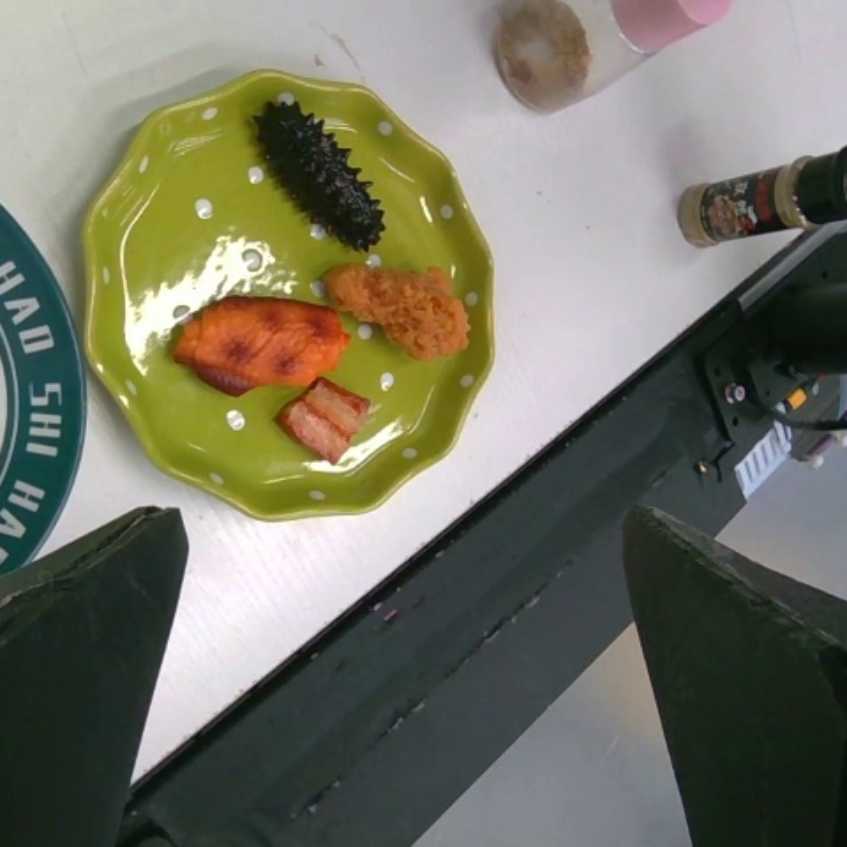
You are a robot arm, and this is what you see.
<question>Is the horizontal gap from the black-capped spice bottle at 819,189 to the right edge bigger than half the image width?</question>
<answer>no</answer>
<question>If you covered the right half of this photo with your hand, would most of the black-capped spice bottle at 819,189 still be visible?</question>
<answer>no</answer>
